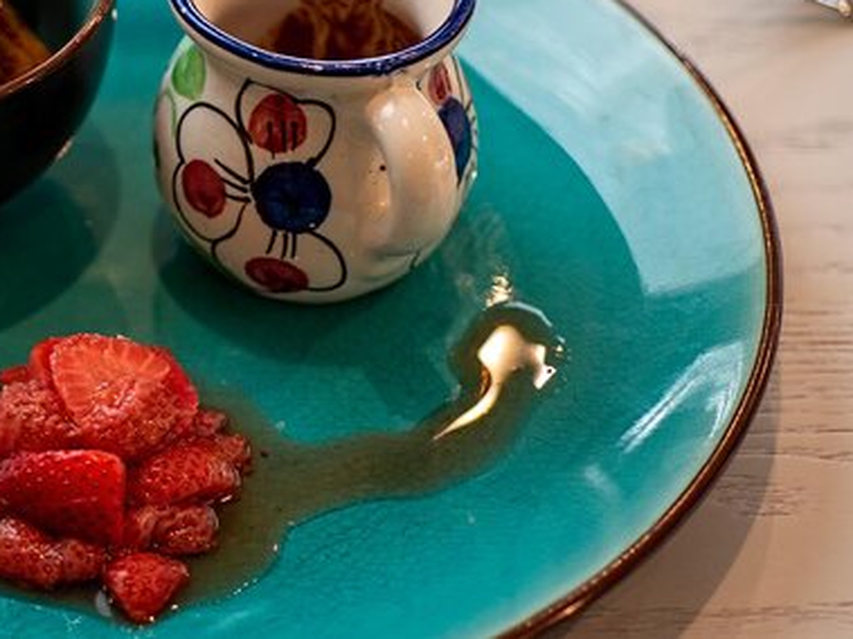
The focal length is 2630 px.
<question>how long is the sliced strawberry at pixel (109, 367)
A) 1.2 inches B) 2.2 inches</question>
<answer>A</answer>
